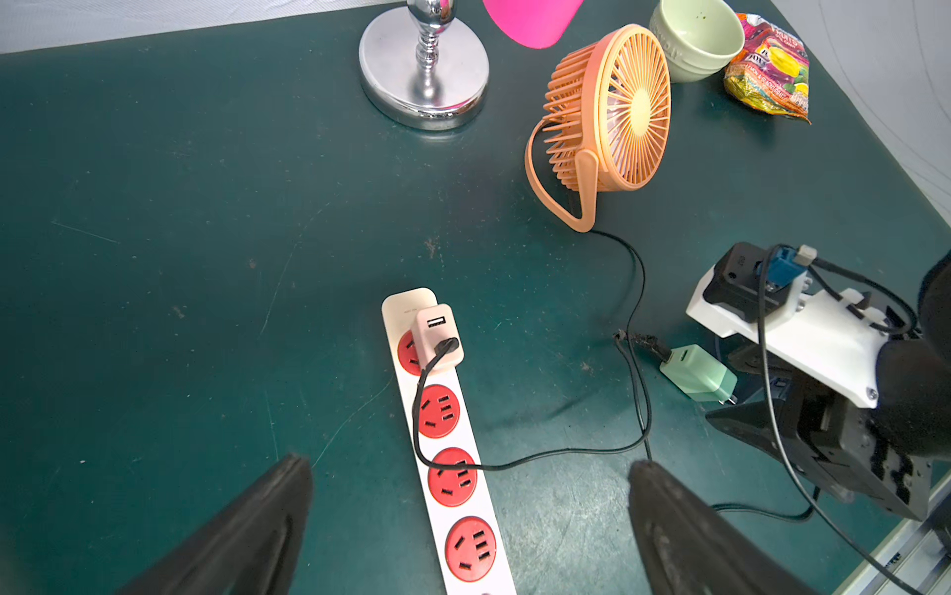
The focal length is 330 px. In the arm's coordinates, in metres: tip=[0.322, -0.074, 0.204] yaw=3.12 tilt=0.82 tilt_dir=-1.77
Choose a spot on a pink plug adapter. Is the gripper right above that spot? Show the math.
Pink plug adapter: pixel (434, 323)
Going straight down, the gripper lands at: (430, 438)
Offset right in the picture ≈ -0.004 m
Offset up in the picture ≈ 0.070 m
Picture right, in the arm's axes = (cos(yaw), sin(yaw)) = (cos(3.12), sin(3.12)) = (-1.000, 0.022)
Picture up, in the arm's axes = (-sin(yaw), cos(yaw)) = (-0.022, -1.000)
Move = offset right × picture right + offset up × picture up = -0.004 × (-1.000, 0.022) + 0.070 × (-0.022, -1.000) = (0.002, -0.070) m
Goal = tip + move = (0.322, -0.074) + (0.002, -0.070) = (0.324, -0.144) m
Length of the move = √(0.002² + (-0.070)²) = 0.070 m
Lined up (within 0.02 m)? 0.070 ≥ 0.02, so no
